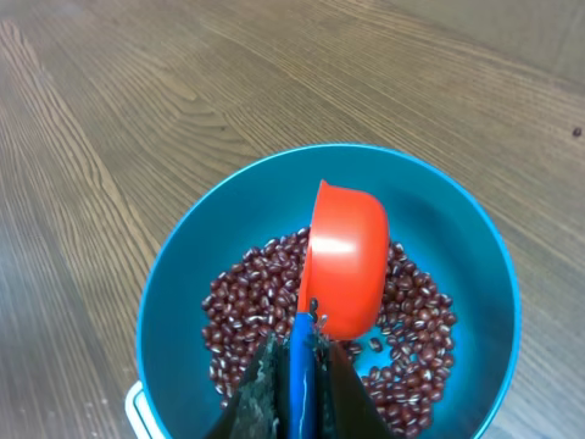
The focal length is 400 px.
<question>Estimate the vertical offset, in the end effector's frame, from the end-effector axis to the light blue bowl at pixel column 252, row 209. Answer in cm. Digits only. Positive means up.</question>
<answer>-2.3</answer>
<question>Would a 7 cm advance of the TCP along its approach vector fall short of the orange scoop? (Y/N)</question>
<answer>N.</answer>
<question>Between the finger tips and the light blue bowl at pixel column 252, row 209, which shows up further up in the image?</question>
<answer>The light blue bowl at pixel column 252, row 209.</answer>
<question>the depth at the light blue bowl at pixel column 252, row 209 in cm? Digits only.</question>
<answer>23.7</answer>
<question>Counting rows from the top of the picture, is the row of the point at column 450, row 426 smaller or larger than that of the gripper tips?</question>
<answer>Larger.</answer>
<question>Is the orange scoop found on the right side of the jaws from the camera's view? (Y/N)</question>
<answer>Y.</answer>
